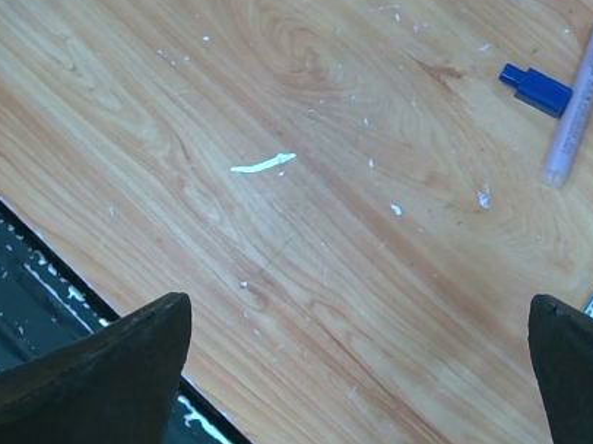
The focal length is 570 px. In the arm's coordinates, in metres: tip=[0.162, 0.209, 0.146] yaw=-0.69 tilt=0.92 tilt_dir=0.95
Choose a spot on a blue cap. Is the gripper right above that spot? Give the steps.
Blue cap: at (536, 89)
Spot straight below the gripper: (374, 283)
Gap right in the image ~ 0.077 m
Gap up in the image ~ 0.091 m
Image right, in the arm's axes = (cos(yaw), sin(yaw)) = (cos(-0.69), sin(-0.69)) = (0.771, -0.637)
Image up, in the arm's axes = (-sin(yaw), cos(yaw)) = (0.637, 0.771)
Move = gap right * image right + gap up * image up = 0.077 * (0.771, -0.637) + 0.091 * (0.637, 0.771) = (0.117, 0.021) m
Goal = tip + move = (0.162, 0.209) + (0.117, 0.021) = (0.279, 0.230) m
Distance to move = sqrt(0.117**2 + 0.021**2) = 0.119 m
Lined up (within 0.02 m)? 0.119 >= 0.02, so no
